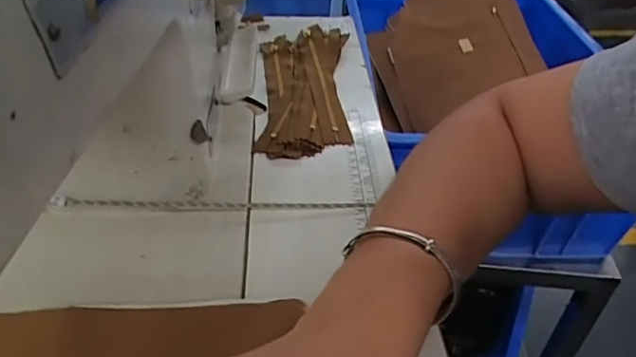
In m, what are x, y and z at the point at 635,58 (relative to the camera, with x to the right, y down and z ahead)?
(0.166, -0.063, 0.279)

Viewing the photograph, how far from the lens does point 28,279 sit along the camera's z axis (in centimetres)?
30.7

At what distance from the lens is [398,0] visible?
104.9 centimetres

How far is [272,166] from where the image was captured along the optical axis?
0.41 meters

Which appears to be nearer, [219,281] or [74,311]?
[74,311]

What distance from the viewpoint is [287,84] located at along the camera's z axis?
1.643ft

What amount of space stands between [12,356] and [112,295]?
0.06 meters

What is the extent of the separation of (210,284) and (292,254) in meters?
0.05

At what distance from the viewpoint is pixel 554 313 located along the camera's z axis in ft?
2.58

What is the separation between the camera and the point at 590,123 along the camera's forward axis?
29.4cm

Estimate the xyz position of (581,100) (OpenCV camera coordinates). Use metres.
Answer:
(0.147, -0.044, 0.298)

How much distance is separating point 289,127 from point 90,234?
173 millimetres

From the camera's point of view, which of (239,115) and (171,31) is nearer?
(171,31)

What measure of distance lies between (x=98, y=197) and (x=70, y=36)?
0.695ft

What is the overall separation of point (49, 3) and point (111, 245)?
221 millimetres

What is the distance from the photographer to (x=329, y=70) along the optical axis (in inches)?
21.01

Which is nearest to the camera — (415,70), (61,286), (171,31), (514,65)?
(171,31)

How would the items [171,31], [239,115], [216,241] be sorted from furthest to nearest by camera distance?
1. [239,115]
2. [216,241]
3. [171,31]

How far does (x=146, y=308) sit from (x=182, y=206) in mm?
83

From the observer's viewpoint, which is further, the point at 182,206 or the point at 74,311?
the point at 182,206

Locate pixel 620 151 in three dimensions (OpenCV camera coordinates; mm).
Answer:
(159, -14, 280)

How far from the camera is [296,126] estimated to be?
0.43 meters

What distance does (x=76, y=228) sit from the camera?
0.34m
